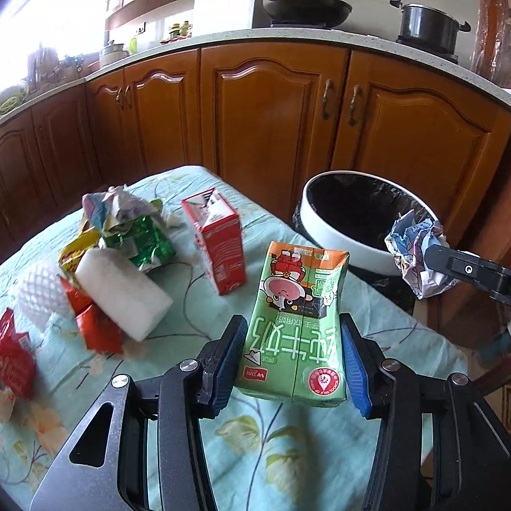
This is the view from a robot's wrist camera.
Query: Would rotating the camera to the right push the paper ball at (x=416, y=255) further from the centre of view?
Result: no
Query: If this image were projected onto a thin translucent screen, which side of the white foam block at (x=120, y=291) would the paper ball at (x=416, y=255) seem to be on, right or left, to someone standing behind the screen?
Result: left
